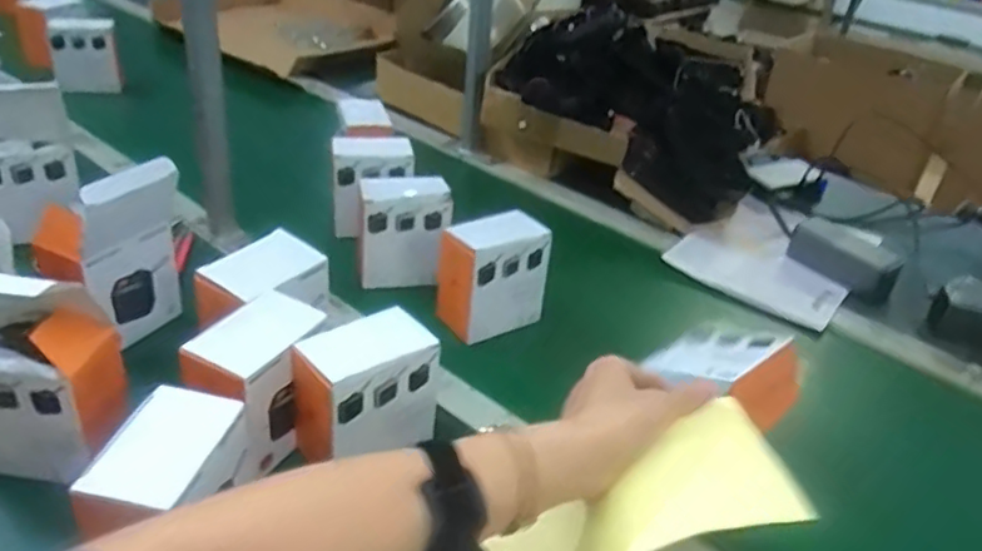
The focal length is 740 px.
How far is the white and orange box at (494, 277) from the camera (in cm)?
79.0
